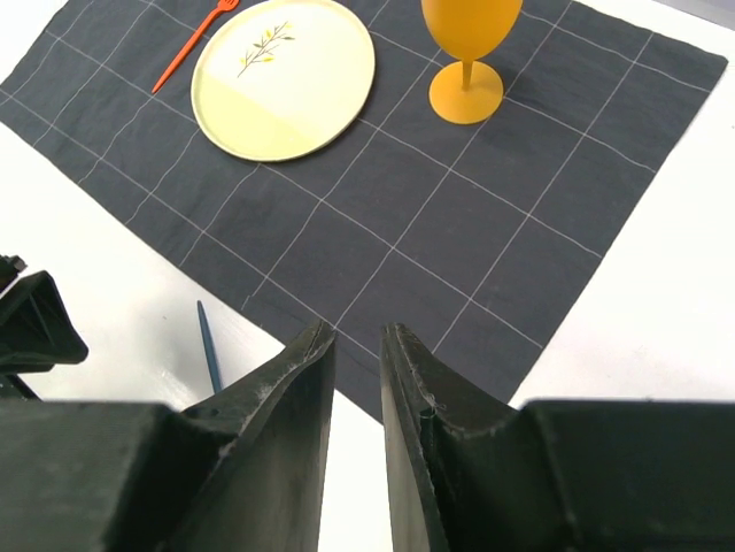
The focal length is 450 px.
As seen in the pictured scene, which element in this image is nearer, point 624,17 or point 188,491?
point 188,491

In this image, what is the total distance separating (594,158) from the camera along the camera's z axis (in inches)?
16.61

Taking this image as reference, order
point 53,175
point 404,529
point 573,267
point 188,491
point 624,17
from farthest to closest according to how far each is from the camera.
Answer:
point 53,175, point 624,17, point 573,267, point 404,529, point 188,491

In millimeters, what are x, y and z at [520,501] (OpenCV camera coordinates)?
(12, 18, 35)

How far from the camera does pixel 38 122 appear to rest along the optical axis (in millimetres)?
551

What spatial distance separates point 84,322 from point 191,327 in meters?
0.13

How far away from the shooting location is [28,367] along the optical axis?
0.33 m

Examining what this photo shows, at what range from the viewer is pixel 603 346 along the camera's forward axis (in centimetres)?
38.2

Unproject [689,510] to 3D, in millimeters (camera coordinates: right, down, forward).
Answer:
(21, 15, 28)

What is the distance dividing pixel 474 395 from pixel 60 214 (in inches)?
22.66

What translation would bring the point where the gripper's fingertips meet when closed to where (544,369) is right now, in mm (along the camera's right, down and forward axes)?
(157, 65, 235)

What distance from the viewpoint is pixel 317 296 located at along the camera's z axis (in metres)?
0.44

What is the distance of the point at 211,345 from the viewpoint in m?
0.44

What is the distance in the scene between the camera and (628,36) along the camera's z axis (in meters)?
0.45

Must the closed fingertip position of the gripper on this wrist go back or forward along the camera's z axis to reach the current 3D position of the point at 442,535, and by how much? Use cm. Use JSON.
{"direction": "back", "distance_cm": 8.9}

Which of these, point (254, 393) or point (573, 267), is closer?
point (254, 393)

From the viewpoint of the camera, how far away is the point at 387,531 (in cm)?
37.5

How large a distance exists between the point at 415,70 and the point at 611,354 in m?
0.34

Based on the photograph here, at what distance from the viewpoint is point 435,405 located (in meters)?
0.08

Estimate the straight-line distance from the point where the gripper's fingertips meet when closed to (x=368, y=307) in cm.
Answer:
27.5

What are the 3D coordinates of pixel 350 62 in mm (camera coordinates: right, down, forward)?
(-15, -227, 487)

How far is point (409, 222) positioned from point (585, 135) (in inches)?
7.37

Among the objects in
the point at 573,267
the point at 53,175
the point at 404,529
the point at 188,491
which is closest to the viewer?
the point at 188,491

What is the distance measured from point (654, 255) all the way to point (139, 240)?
50.8 cm

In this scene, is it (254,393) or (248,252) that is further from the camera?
(248,252)

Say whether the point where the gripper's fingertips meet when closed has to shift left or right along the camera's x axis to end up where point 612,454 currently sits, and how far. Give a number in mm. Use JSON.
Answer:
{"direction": "right", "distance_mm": 19}

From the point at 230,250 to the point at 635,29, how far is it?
0.47 metres
